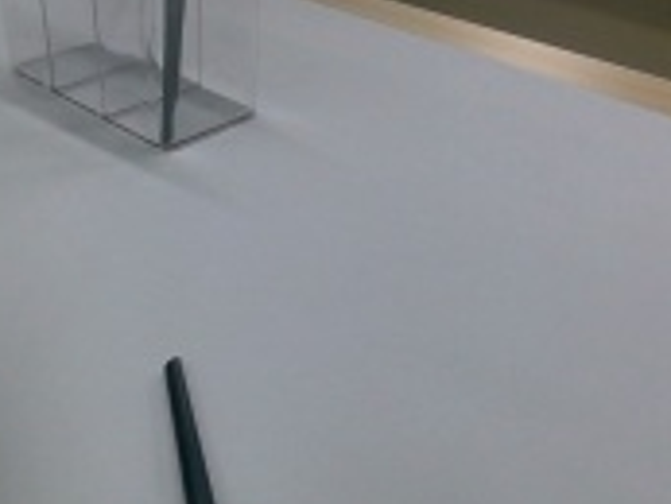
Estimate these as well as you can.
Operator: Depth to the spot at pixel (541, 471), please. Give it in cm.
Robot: 22.6 centimeters
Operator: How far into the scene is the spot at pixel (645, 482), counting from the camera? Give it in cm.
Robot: 22.5 centimeters
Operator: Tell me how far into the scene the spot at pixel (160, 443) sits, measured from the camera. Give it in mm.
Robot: 226 millimeters
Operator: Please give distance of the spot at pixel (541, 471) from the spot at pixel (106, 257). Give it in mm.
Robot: 163 millimeters
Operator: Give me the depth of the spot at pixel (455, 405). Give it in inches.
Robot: 9.7 inches
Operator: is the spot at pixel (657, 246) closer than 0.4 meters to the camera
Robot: yes
